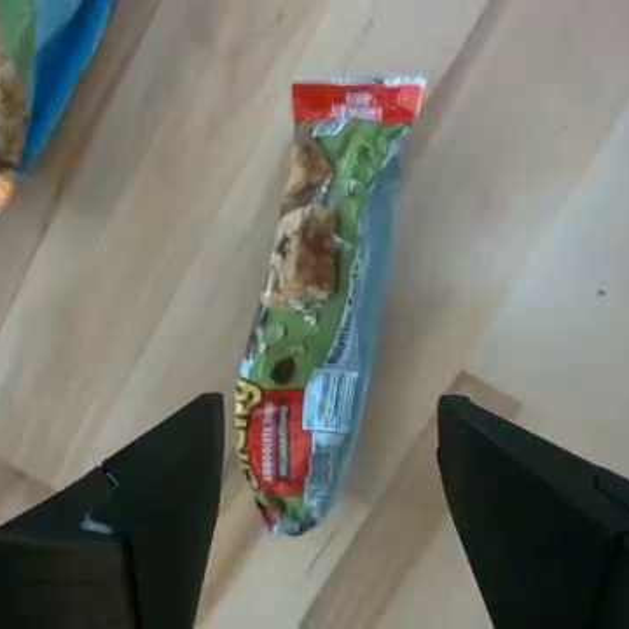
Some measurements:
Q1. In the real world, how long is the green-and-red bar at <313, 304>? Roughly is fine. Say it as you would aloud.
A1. five inches

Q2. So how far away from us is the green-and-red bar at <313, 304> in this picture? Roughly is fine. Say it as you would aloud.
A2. six inches

